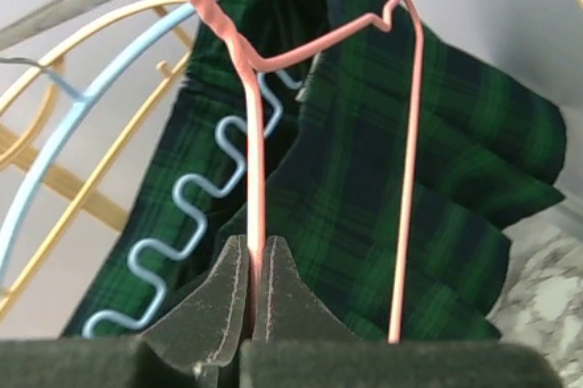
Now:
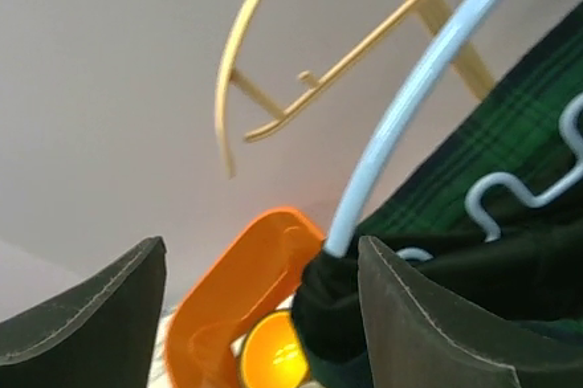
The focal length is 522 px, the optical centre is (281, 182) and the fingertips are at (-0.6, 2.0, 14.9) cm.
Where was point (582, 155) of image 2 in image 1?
[158, 283]
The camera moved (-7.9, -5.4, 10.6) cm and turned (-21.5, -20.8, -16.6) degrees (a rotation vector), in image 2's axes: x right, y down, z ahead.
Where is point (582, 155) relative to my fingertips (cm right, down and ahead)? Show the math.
Match in image 1: (158, 283)
Lens distortion: small
Corrected for the turn = (158, 283) rotated by (21.5, 20.8, 16.6) degrees = (355, 74)
Disparity in x = 355 − 582 = -227 px
Pixels from centre = 355 − 281 = 74 px
Depth = (focal length × move right − pixels from centre × move ahead) ÷ disparity = (522 × (-7.9) − 74 × 10.6) ÷ (-227) = (-4123.8 − 784.4) ÷ (-227) = -4908.2 ÷ (-227) = 21.6 cm
Right of the camera = (x − centre x) × depth ÷ focal length = (582 − 281) × 21.6 ÷ 522 = 12.5 cm
Down from the camera = (y − centre y) × depth ÷ focal length = (155 − 182) × 21.6 ÷ 522 = -1.1 cm
From the fingertips = (right, down, depth) − fingertips = (12.5, -1.1, 21.6) − (-0.6, 2.0, 14.9) = (13.1, -3.1, 6.7) cm
Between the fingers? no
